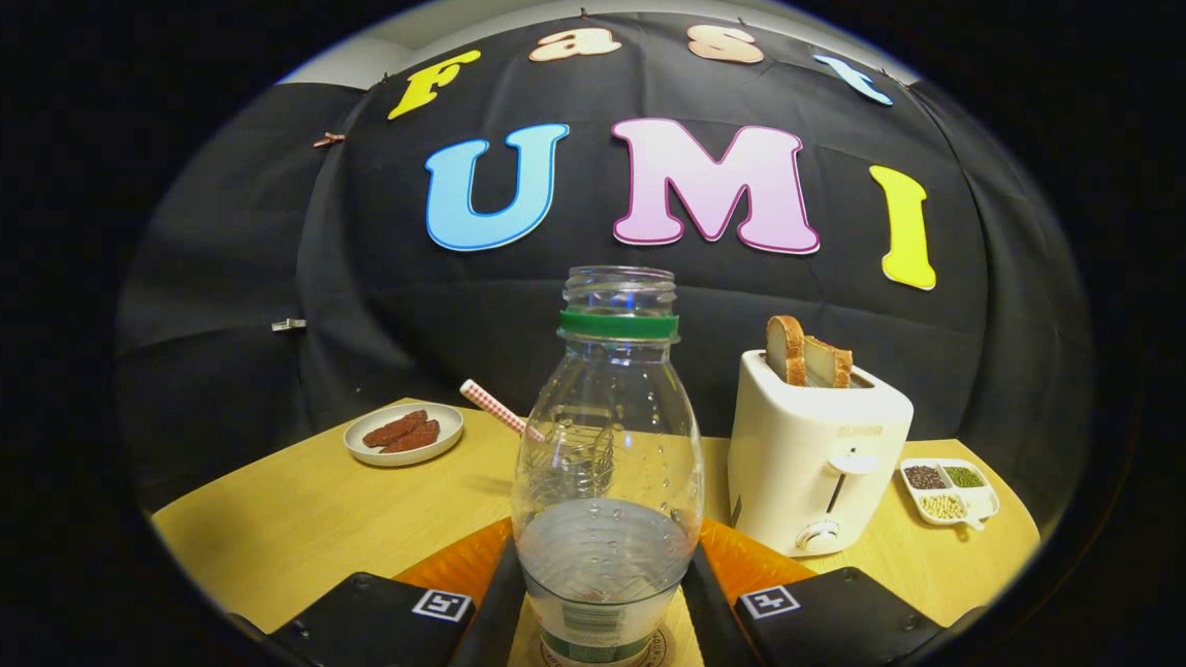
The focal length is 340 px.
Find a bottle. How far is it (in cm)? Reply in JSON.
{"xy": [608, 471], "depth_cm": 8.6}
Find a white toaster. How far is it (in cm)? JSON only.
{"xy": [819, 435], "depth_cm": 17.7}
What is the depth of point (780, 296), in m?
0.467
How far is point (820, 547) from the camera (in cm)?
18.7
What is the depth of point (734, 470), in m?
0.309
